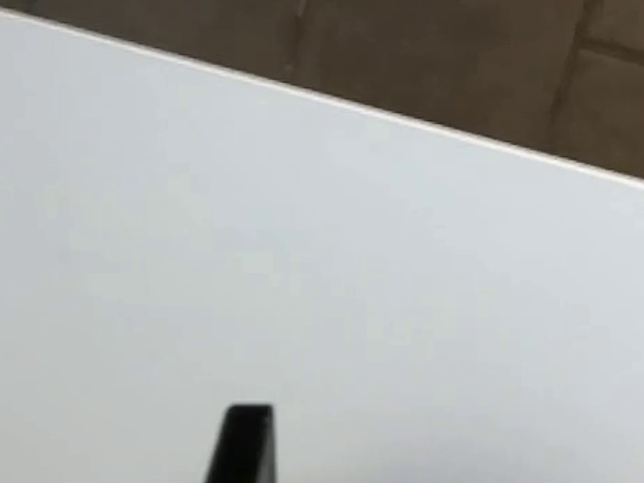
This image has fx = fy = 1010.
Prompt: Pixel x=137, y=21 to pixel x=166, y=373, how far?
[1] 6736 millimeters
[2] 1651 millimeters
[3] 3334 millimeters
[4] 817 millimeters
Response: 4

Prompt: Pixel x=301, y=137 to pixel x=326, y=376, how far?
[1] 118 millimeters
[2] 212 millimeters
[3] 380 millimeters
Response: 1

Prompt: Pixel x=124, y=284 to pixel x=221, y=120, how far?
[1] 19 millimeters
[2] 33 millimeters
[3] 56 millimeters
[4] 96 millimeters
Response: 4

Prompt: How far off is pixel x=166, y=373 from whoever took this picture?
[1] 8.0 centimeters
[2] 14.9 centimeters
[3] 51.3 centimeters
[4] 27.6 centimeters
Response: 3

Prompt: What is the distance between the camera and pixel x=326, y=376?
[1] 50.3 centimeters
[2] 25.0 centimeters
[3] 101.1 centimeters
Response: 1

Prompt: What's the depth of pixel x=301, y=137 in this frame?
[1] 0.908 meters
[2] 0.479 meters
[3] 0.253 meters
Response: 2

